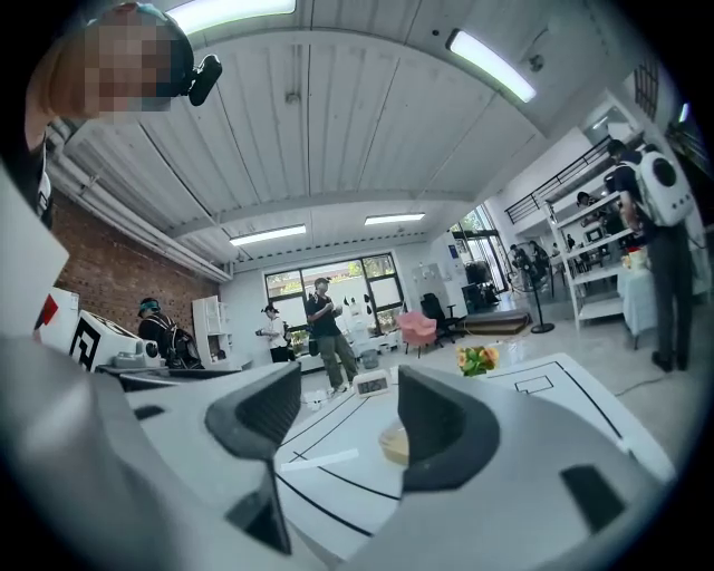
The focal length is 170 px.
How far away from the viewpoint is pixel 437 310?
349.0cm

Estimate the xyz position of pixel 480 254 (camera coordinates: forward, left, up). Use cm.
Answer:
(380.9, -345.4, 81.1)

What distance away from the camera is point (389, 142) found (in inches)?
62.27

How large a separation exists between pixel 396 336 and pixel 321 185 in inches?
128.22

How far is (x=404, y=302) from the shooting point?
3.943 meters

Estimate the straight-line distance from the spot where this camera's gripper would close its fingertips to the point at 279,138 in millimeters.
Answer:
2028

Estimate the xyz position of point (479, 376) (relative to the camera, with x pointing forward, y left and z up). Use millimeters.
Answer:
(334, -325, -231)

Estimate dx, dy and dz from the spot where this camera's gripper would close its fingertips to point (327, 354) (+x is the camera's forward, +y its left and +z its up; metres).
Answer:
(2.160, 0.318, -0.918)

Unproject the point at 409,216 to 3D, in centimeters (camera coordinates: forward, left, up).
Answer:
(281.9, -107.0, 123.2)

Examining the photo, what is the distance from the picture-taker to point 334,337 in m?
2.315

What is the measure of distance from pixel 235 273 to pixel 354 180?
11.080ft

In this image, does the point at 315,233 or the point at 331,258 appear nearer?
the point at 315,233

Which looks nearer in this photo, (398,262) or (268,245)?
(268,245)

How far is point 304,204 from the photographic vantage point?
7.382 ft

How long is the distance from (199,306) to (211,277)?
843 millimetres

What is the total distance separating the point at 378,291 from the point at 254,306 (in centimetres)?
289.4

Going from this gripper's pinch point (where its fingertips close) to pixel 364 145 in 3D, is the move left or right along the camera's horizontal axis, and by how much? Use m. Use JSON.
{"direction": "right", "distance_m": 0.164}

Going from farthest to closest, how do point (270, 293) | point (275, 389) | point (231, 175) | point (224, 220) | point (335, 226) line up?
point (270, 293) > point (335, 226) > point (224, 220) > point (231, 175) > point (275, 389)

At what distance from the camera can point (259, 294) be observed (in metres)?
3.612

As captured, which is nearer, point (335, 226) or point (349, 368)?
point (349, 368)

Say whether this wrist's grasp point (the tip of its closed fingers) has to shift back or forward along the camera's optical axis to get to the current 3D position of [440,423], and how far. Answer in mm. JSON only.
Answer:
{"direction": "back", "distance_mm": 53}

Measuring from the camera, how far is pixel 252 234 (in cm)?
223.5

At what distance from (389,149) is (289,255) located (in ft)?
9.929

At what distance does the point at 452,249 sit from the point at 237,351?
235.33 inches

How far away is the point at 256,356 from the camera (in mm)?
3295

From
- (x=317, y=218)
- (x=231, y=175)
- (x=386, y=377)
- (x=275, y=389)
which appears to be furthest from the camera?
(x=317, y=218)

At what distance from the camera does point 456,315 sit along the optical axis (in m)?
3.718
